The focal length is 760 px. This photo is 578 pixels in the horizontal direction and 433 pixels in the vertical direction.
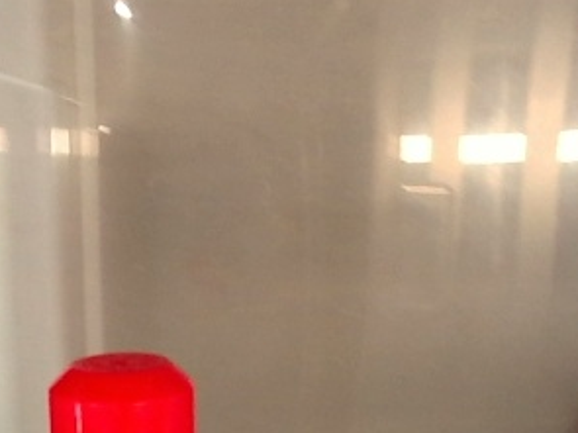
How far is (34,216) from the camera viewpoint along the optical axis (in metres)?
0.328

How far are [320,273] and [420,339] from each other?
54 millimetres

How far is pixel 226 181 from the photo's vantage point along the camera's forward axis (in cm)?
33.6

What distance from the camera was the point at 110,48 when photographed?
1.078 feet

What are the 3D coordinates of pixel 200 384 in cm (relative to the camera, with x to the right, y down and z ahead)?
(-4.0, 7.6, 33.8)

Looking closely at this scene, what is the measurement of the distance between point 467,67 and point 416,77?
0.071 ft

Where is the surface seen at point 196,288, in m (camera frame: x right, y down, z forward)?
(-0.041, 0.032, 0.336)

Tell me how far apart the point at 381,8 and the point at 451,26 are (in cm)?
3.1

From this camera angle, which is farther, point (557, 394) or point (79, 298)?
point (557, 394)

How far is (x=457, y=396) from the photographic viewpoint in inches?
13.74

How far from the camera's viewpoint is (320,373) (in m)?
0.343

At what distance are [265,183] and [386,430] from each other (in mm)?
124

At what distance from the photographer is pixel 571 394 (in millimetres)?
354

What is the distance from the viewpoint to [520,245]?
0.348 meters

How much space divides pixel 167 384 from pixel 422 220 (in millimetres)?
231

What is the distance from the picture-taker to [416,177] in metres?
0.343

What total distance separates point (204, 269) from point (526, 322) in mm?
144

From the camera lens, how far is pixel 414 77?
34.1cm

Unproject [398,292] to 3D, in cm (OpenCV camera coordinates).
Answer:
(4.7, 3.4, 34.4)
